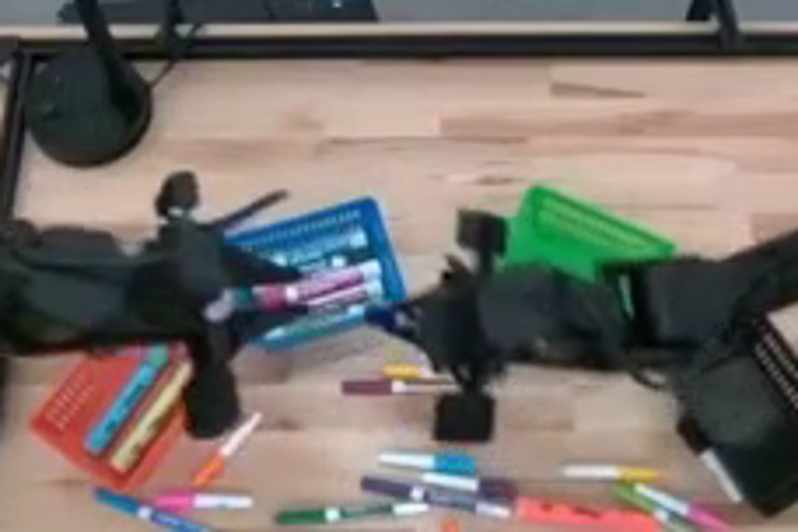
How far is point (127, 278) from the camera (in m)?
0.747
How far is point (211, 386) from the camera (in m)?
0.738
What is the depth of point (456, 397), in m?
0.866
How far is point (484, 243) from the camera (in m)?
0.882
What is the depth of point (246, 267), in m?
0.801
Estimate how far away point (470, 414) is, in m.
0.867
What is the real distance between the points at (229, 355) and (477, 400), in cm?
21.1
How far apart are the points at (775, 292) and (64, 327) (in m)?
0.455
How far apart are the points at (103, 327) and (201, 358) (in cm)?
7.2
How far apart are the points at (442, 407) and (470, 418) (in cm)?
2.3
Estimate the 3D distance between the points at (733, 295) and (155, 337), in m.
0.394
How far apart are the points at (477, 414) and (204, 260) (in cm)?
27.4
